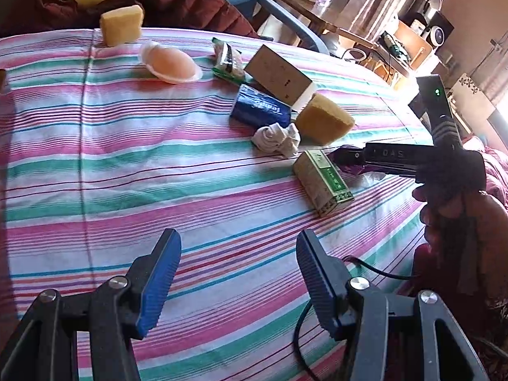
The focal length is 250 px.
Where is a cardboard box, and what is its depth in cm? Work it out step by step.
Pixel: (324, 186)
Opposite edges: (304, 151), (337, 208)
Apparent span = √((337 − 304)² + (208 − 151)²) = 66 px
Actual span ≈ 7.0 cm
Depth = focal length × actual span / apparent span = 250 × 7.0 / 66 = 26.5 cm
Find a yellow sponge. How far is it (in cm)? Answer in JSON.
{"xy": [322, 121], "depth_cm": 31.5}
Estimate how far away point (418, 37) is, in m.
1.61
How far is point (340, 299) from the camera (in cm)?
6.6
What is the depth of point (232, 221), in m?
0.22
